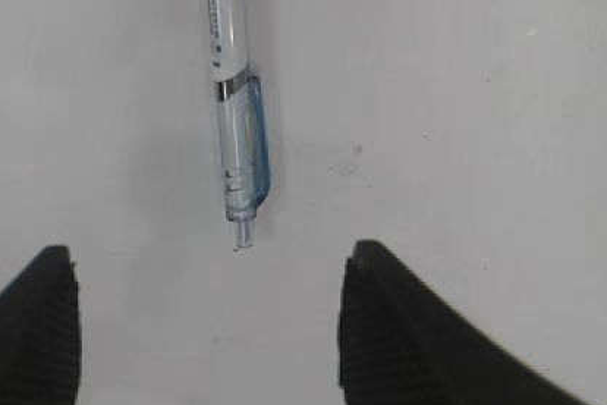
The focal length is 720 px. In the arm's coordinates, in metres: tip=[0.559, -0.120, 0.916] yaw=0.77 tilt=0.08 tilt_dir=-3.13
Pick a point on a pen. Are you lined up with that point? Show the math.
Pen: at (241, 119)
Going straight down, the gripper lands at: (220, 62)
Error right in the image ≈ 0.007 m
Error up in the image ≈ -0.019 m
Image right, in the arm's axes = (cos(yaw), sin(yaw)) = (cos(0.77), sin(0.77)) = (0.718, 0.696)
Image up, in the arm's axes = (-sin(yaw), cos(yaw)) = (-0.696, 0.718)
Move = error right · image right + error up · image up = 0.007 · (0.718, 0.696) + (-0.019) · (-0.696, 0.718) = (0.018, -0.009) m
Target = tip + move = (0.559, -0.120) + (0.018, -0.009) = (0.577, -0.129) m
Distance to move = √(0.018² + (-0.009)²) = 0.02012 m
Lined up (within 0.02 m)? 0.02012 ≥ 0.02, so no
